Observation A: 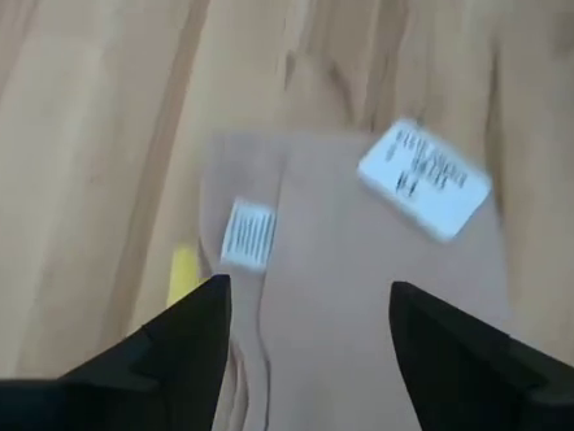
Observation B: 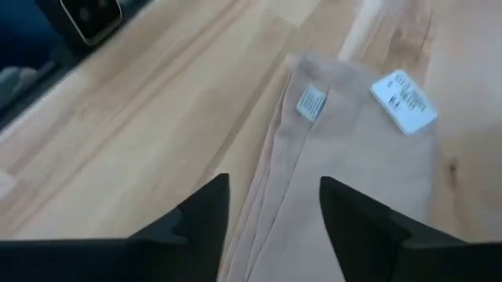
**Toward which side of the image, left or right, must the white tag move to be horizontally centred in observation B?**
Left.

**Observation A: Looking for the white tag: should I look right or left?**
Right.

